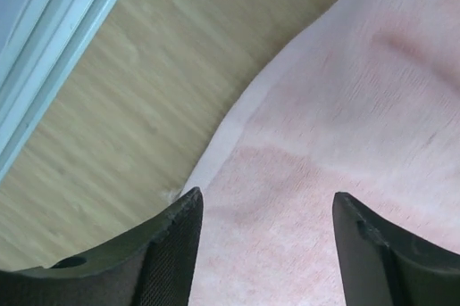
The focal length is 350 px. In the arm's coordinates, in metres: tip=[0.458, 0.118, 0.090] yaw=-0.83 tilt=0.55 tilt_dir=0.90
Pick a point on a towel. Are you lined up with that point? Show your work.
Towel: at (376, 105)
Spot straight below the gripper: (283, 148)
Gap right in the image ≈ 0.053 m
Gap up in the image ≈ 0.028 m
Image right, in the arm's axes = (cos(yaw), sin(yaw)) = (cos(-0.83), sin(-0.83)) = (0.675, -0.738)
Image up, in the arm's axes = (-sin(yaw), cos(yaw)) = (0.738, 0.675)
Move = gap right × image right + gap up × image up = 0.053 × (0.675, -0.738) + 0.028 × (0.738, 0.675) = (0.056, -0.020) m
Target = tip + move = (0.458, 0.118) + (0.056, -0.020) = (0.514, 0.098) m
Length of the move = √(0.056² + (-0.020)²) = 0.059 m
Lined up (within 0.02 m)? 0.059 ≥ 0.02, so no
